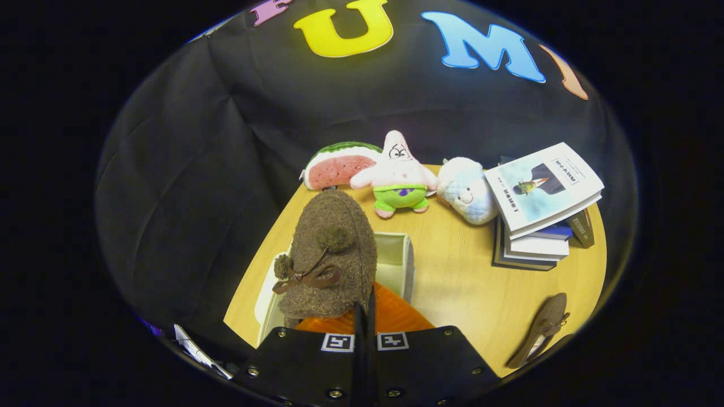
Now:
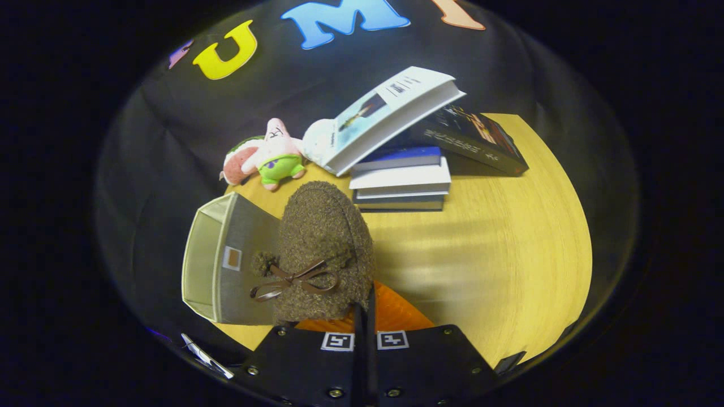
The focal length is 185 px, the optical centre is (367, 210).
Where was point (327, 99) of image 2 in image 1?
[450, 129]
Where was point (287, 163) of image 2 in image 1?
[420, 195]
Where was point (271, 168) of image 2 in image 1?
[402, 196]
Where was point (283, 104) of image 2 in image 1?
[401, 116]
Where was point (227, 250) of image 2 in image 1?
hidden
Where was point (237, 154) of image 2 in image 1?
[339, 158]
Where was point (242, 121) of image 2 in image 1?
[345, 117]
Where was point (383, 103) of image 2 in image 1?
[560, 184]
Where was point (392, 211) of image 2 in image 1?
[519, 270]
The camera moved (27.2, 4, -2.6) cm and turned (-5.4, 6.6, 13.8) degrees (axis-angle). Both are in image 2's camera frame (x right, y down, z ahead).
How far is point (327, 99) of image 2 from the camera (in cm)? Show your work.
In image 1: (450, 129)
Lens distortion: too large to triangulate
Depth by eye ≈ 53.1 cm
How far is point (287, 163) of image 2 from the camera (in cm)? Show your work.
In image 1: (420, 195)
Lens distortion: too large to triangulate
Depth by eye ≈ 45.1 cm
